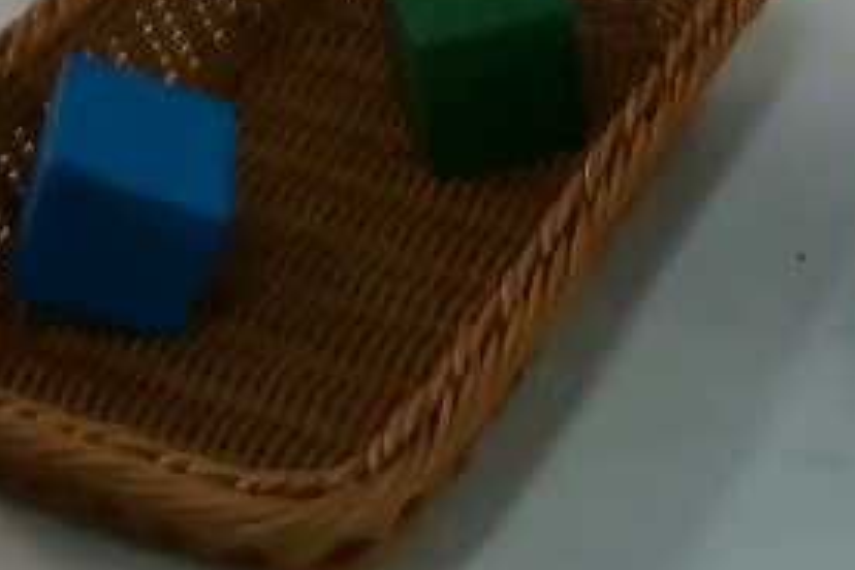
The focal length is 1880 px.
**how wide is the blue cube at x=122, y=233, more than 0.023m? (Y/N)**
Y.

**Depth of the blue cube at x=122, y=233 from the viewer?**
0.514m.

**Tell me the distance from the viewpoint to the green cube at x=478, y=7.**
0.555m.

